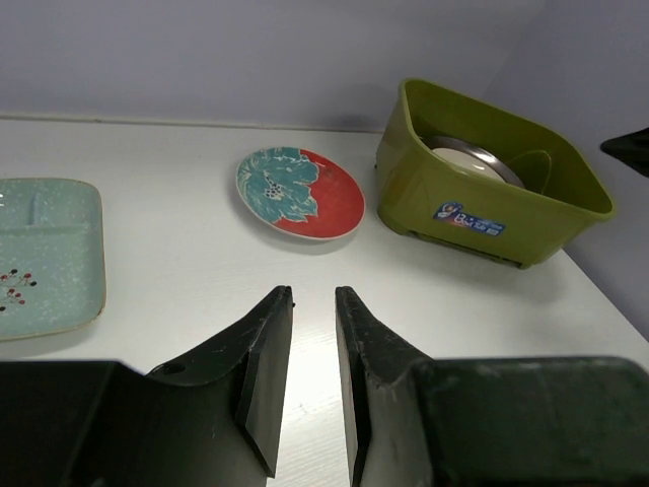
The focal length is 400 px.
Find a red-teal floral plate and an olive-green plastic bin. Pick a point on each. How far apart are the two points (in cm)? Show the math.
Red-teal floral plate: at (294, 188), depth ≈ 64.8 cm
Olive-green plastic bin: at (542, 217), depth ≈ 60.6 cm
Difference across the image ≈ 38.7 cm
Depth difference = 64.8 - 60.6 = 4.2 cm
Straight-line distance = sqrt(difference across the image^2 + depth difference^2) = sqrt(38.7^2 + 4.2^2) = 38.9 cm
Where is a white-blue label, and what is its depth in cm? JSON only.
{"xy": [449, 213], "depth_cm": 61.7}
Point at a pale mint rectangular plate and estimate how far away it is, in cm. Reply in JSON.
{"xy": [53, 276], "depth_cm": 41.9}
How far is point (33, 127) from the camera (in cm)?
56.2
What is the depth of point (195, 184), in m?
0.59
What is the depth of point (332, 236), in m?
0.59
